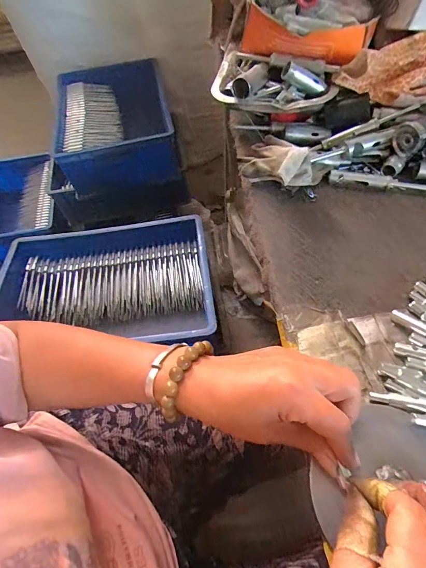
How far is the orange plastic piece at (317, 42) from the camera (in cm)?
47.4
